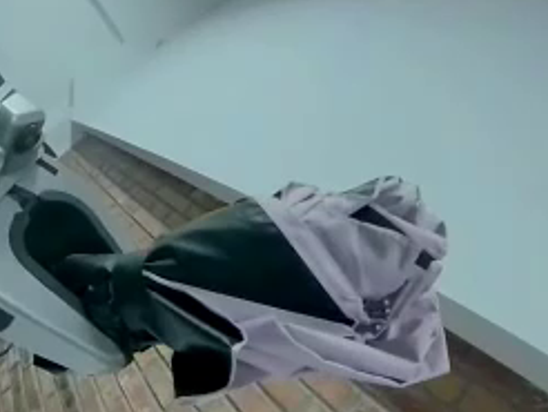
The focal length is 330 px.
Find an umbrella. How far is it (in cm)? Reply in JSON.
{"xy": [299, 281], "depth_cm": 13.2}
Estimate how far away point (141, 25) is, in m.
2.352
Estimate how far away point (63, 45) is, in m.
2.113
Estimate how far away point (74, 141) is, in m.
2.443
